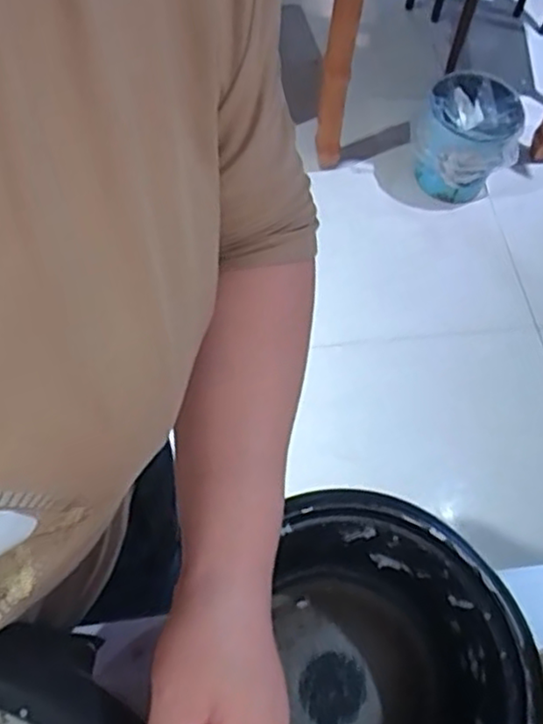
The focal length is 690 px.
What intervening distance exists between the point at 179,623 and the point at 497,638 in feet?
0.833

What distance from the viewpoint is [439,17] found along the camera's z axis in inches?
77.28

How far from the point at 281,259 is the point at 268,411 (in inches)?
3.26

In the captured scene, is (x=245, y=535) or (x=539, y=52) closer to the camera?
(x=245, y=535)

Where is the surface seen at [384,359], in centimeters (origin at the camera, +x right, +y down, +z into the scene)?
(28.5, -0.6, 172.6)

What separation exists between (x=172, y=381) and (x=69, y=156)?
0.096m

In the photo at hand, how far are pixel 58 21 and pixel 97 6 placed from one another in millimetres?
14

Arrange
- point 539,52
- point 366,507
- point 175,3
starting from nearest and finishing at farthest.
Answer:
point 175,3 < point 366,507 < point 539,52

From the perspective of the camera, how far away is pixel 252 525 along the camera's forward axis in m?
0.343

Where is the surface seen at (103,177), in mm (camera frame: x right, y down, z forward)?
(-53, -59, 219)

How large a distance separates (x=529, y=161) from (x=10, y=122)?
72.07 inches

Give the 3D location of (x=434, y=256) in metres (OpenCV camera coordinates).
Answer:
(0.415, -0.268, 1.734)

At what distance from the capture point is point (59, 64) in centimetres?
19.9

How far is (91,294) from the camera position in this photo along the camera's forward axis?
22.8 centimetres

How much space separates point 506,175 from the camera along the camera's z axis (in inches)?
69.49

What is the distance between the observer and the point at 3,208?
0.655 ft

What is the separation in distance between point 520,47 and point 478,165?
0.684 meters

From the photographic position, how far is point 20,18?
18.7 cm

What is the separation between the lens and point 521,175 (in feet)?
5.854

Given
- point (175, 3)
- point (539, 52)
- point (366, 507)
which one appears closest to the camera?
point (175, 3)

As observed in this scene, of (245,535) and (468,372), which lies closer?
(245,535)

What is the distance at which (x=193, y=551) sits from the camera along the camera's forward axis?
0.336 m
